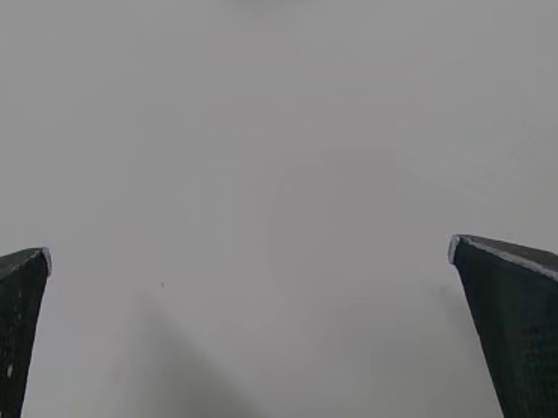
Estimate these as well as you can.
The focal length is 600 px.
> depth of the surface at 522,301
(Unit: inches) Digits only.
3.4
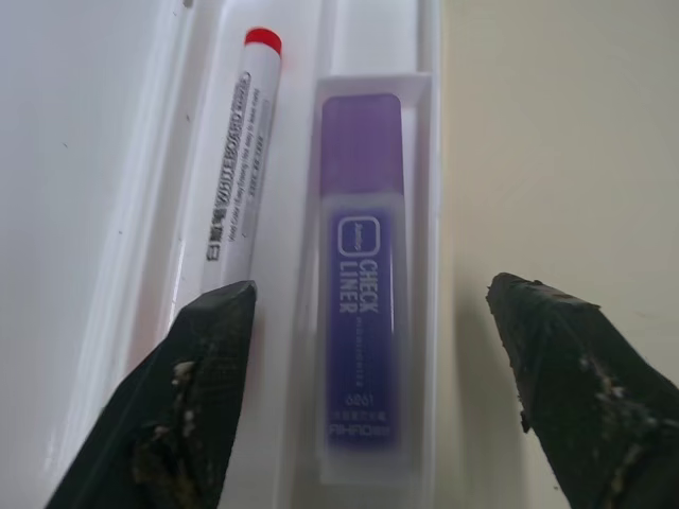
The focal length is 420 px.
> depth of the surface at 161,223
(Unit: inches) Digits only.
5.4
